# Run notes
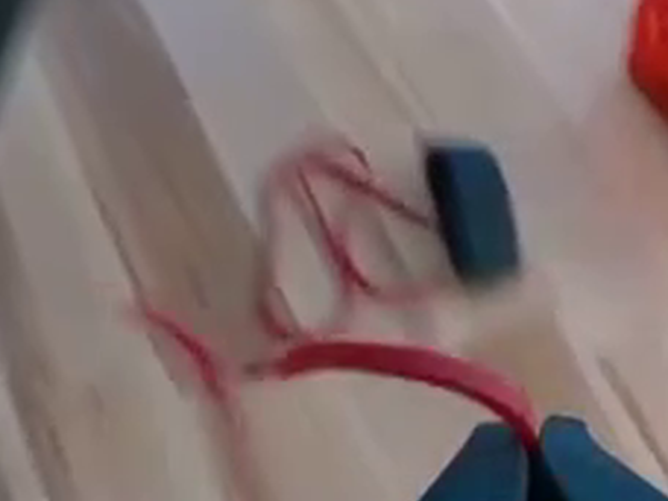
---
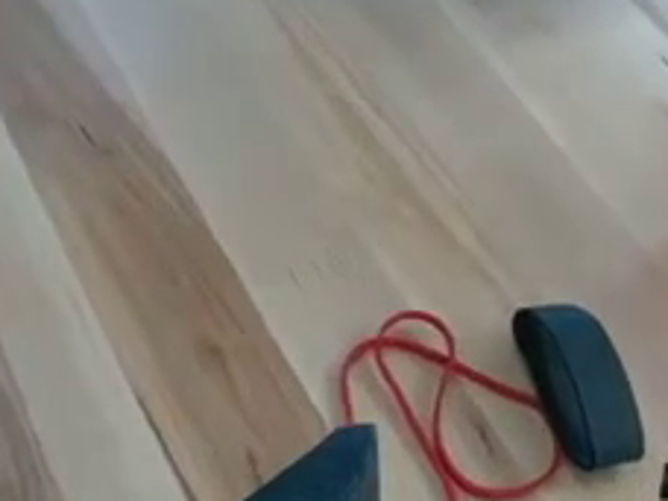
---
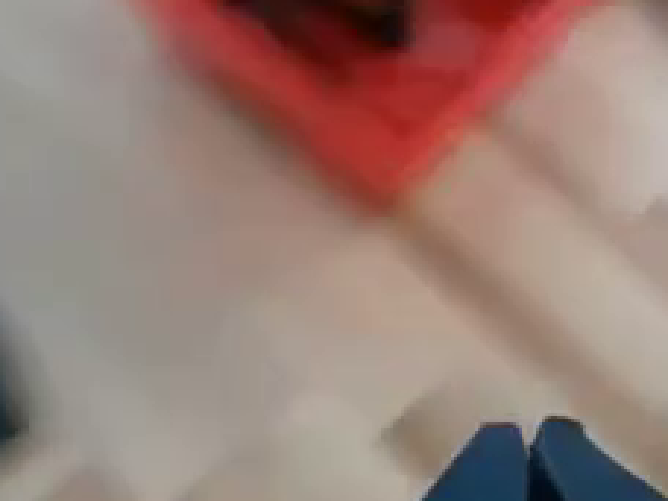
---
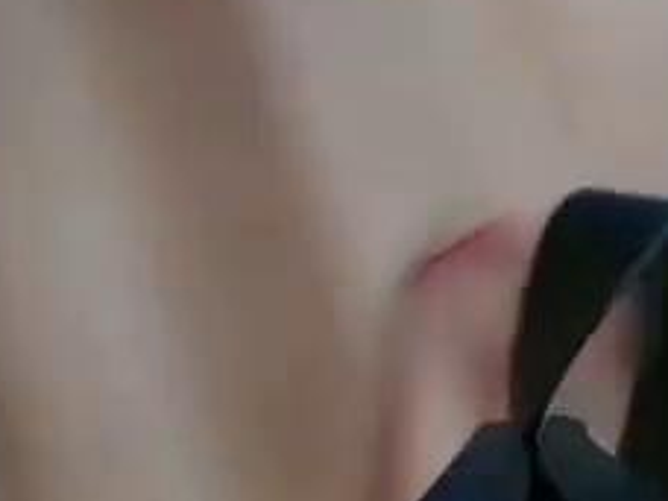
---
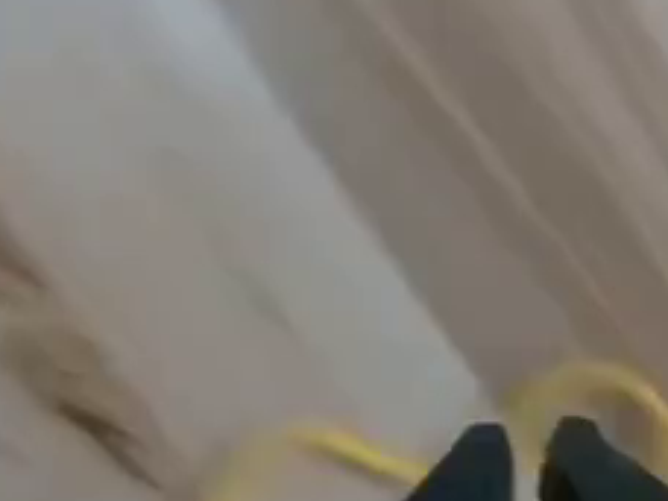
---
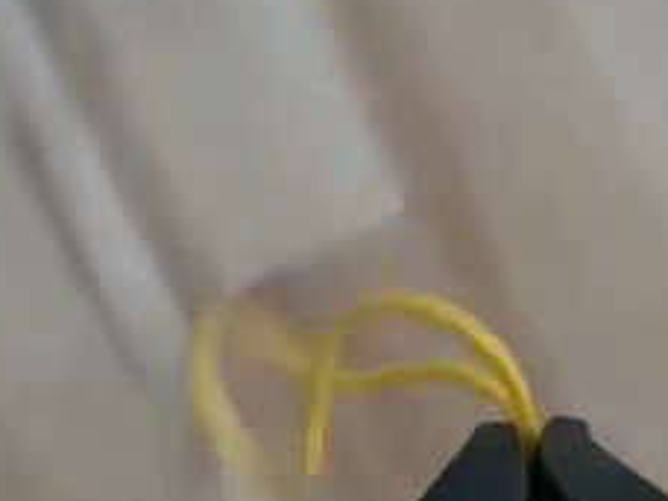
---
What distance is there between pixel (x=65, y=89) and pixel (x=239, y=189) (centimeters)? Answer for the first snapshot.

7.2 centimeters

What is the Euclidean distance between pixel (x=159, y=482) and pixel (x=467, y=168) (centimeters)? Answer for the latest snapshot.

7.7 centimeters

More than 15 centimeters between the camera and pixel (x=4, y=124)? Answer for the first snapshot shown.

Yes

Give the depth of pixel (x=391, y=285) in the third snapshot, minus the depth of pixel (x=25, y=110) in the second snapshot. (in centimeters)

-7.9 centimeters

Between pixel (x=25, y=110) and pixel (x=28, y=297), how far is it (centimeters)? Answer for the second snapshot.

7.9 centimeters

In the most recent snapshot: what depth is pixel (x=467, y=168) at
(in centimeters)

17.0 centimeters

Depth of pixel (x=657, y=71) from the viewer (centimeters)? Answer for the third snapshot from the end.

24.5 centimeters

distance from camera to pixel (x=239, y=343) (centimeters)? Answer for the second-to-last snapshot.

14.8 centimeters

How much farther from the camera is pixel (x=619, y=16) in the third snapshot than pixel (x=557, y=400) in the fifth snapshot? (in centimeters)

15.3 centimeters

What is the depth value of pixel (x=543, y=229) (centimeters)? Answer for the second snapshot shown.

32.8 centimeters

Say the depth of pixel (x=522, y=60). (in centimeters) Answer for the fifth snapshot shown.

14.3 centimeters

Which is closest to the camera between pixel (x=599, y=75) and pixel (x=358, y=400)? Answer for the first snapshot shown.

Pixel (x=358, y=400)

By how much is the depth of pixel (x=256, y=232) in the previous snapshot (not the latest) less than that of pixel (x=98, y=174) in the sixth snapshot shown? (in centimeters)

2.5 centimeters

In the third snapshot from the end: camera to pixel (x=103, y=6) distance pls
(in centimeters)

21.4 centimeters

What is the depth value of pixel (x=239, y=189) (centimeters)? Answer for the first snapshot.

33.7 centimeters

